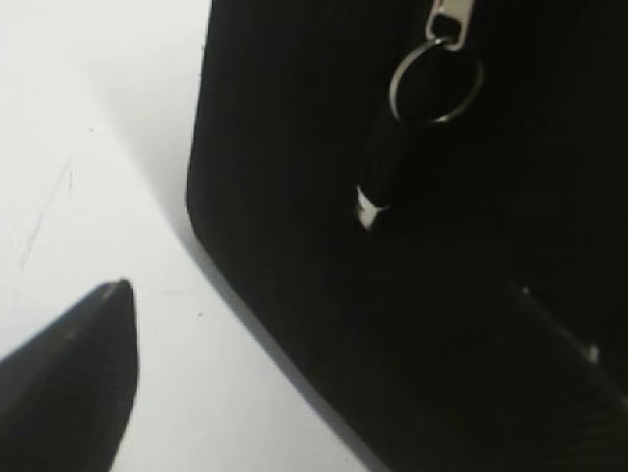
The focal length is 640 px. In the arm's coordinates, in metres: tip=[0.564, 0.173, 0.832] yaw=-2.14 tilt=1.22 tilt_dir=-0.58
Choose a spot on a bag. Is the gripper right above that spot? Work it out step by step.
Bag: pixel (519, 331)
Spot straight below the gripper: below the picture
Offset right in the picture ≈ 0.032 m
Offset up in the picture ≈ -0.009 m (as if seen from straight overhead; perspective puts the point's pixel above the landing spot)
Picture right, in the arm's axes = (cos(yaw), sin(yaw)) = (cos(-2.14), sin(-2.14)) = (-0.539, -0.842)
Picture up, in the arm's axes = (-sin(yaw), cos(yaw)) = (0.842, -0.539)
Move = offset right × picture right + offset up × picture up = 0.032 × (-0.539, -0.842) + (-0.009) × (0.842, -0.539) = (-0.025, -0.022) m
New position = tip + move = (0.564, 0.173) + (-0.025, -0.022) = (0.539, 0.151) m
Length of the move = √((-0.025)² + (-0.022)²) = 0.033 m
Lined up (within 0.02 m)? 0.033 ≥ 0.02, so no
